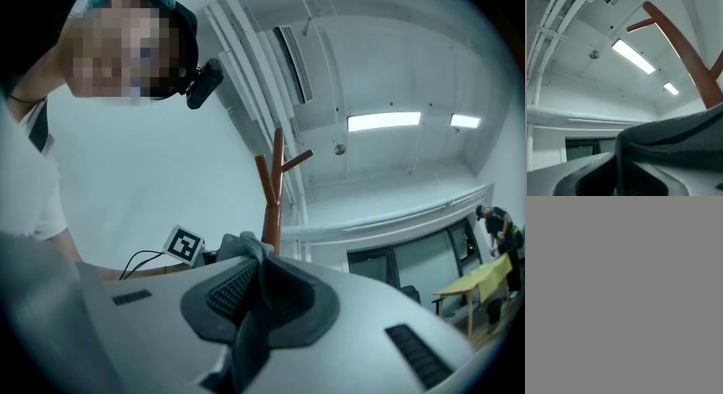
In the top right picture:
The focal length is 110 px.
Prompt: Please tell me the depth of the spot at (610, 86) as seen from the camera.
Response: 308.9 cm or so.

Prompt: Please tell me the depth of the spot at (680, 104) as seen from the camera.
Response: 423.7 cm or so.

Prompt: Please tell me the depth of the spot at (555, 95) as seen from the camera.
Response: 172.6 cm or so.

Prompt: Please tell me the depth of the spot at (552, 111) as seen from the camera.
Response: 125.4 cm or so.

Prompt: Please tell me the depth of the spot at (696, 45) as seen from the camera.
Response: 257.9 cm or so.

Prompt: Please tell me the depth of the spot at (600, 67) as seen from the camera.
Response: 241.7 cm or so.

